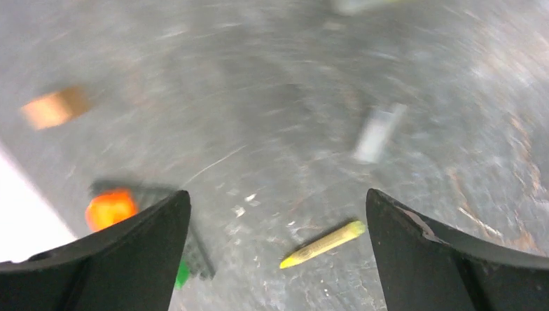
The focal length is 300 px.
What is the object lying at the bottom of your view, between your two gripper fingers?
A yellow pen- or crayon-like stick

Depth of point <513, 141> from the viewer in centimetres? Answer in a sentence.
The z-distance from the camera to point <513, 141> is 16.0 centimeters.

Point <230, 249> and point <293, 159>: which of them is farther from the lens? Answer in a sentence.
Comparing how far point <230, 249> and point <293, 159> are from the camera, the farther is point <230, 249>.

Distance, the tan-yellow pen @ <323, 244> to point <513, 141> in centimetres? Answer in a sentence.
The straight-line distance between the tan-yellow pen @ <323, 244> and point <513, 141> is 15.1 centimeters.

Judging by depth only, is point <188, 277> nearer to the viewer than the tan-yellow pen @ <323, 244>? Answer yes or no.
No

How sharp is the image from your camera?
Quite blurry

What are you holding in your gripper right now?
Nothing, it's open and empty

